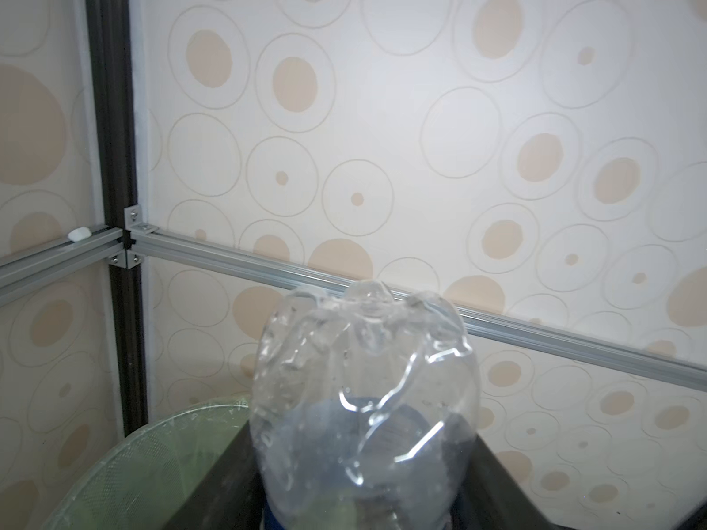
Comparing the spot at [597, 299] and the spot at [625, 392], the more distant object is the spot at [625, 392].
Along the camera's viewing axis, the spot at [638, 394] is 54.4 centimeters out.
Taking depth into account, the spot at [541, 388] and the spot at [248, 225] are 58.6 centimeters apart.
The distance between the lens and the spot at [248, 225] is 45.1 centimeters.
